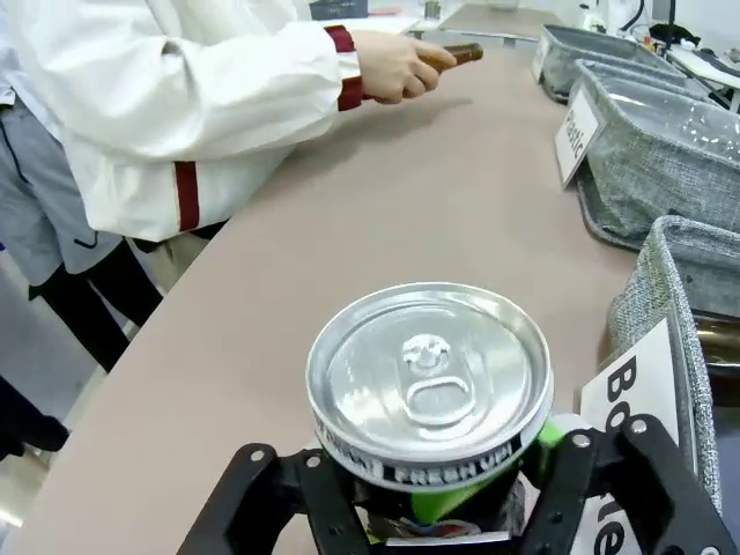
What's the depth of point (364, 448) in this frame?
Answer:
77mm.
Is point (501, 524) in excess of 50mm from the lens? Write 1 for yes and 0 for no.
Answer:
1
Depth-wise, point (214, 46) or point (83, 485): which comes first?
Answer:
Point (83, 485).
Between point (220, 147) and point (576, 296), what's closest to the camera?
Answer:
Point (576, 296).
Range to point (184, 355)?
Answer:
257mm.
